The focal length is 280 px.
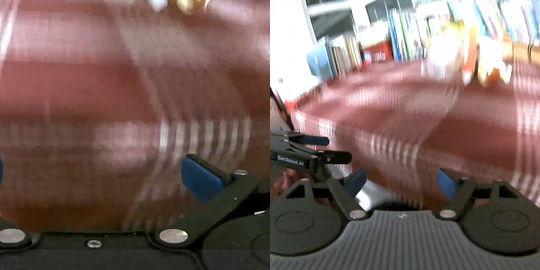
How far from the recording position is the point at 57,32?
261 mm

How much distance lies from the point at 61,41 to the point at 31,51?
1.38 inches

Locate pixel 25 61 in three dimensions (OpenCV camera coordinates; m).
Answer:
(-0.093, -0.061, 0.217)

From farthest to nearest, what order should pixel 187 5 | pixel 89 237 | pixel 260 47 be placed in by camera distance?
pixel 187 5 → pixel 260 47 → pixel 89 237

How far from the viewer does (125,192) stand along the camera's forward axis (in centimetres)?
21.6

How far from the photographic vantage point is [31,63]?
0.22 metres

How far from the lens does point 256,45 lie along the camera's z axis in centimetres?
35.7

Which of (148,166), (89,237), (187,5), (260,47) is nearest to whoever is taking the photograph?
(89,237)

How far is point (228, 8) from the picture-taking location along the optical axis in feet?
1.49

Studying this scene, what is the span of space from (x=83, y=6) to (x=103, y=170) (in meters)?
0.23

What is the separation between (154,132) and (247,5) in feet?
1.50

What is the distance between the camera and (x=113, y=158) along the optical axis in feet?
0.67

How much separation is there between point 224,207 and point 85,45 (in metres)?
0.22

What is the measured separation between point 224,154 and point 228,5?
0.36m

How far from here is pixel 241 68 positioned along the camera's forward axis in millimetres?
291

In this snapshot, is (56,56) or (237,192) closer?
(237,192)

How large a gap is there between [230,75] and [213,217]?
0.23 meters

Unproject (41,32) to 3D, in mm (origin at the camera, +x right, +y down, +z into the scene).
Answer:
(-93, -103, 254)

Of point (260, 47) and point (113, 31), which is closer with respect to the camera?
point (113, 31)

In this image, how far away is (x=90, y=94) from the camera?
0.21 m

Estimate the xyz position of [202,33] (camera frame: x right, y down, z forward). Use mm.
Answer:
(90, -127, 335)

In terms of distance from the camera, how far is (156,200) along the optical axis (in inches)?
8.83
